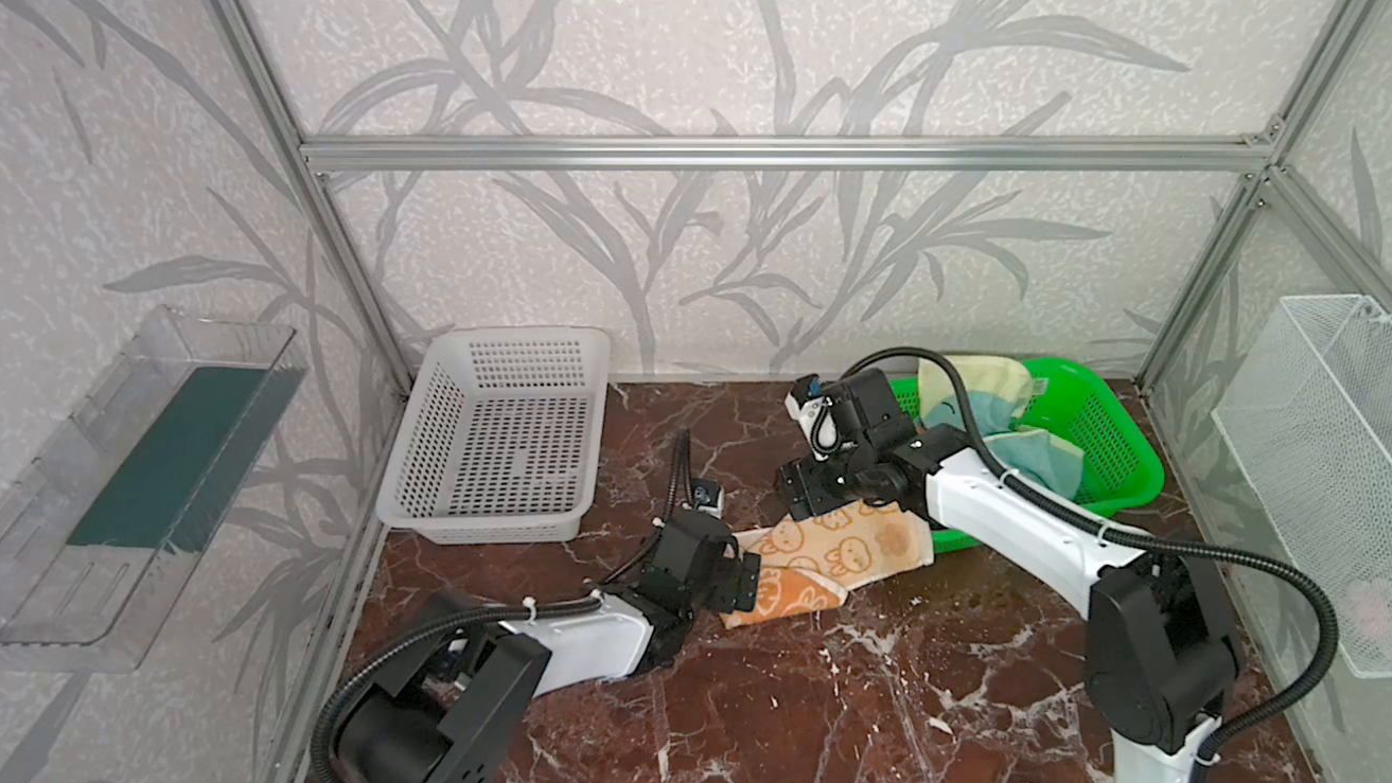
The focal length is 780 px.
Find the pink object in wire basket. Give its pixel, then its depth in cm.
(1373, 612), 76.9 cm
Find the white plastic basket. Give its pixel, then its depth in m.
(501, 443), 1.156 m
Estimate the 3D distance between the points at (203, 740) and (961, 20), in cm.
113.0
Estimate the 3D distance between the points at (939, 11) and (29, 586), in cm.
102.0
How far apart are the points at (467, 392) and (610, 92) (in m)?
0.505
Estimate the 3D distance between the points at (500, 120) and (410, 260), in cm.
26.8
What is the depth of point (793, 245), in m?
1.101
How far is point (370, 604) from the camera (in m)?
0.994
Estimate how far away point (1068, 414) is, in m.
1.149
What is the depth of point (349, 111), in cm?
94.4
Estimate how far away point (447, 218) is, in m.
1.056
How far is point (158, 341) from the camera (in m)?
0.768
